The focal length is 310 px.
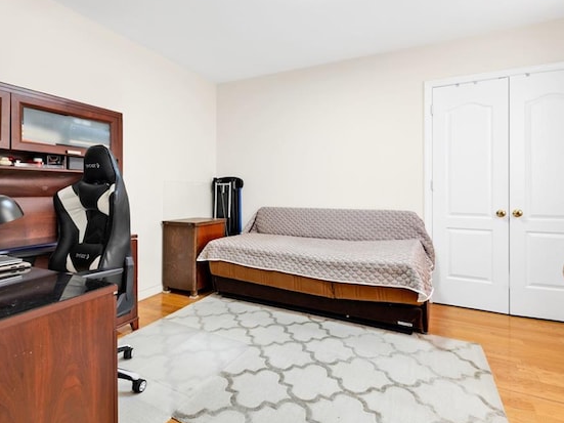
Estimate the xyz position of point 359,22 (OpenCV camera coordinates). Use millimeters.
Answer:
(667, -1630, 2686)

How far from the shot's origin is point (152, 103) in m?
3.20

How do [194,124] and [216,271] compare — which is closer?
[216,271]

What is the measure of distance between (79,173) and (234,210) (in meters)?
1.90

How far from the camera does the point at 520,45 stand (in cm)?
277

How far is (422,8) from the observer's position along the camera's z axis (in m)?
2.49

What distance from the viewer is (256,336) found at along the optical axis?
235cm

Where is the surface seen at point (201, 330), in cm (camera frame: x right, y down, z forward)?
(-63, 93, 244)

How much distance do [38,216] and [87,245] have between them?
2.43 feet

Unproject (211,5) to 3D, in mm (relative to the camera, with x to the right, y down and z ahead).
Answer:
(-556, -1614, 2429)

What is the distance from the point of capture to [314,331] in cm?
245

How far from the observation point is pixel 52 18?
2.33 m

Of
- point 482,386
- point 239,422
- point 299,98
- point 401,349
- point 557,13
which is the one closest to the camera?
point 239,422

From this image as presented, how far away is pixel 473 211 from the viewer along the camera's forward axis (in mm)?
2970

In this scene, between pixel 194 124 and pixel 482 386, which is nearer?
pixel 482 386

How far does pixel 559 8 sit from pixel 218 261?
3.58 metres

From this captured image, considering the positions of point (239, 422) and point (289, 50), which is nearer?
point (239, 422)

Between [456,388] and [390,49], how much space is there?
3.01 meters

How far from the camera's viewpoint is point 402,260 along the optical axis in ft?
7.78

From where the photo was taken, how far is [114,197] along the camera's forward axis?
1678mm

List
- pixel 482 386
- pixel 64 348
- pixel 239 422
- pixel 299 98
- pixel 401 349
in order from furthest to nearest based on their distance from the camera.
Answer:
pixel 299 98 → pixel 401 349 → pixel 482 386 → pixel 239 422 → pixel 64 348

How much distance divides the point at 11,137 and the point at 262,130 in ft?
8.32

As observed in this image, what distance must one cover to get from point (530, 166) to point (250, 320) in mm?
2763
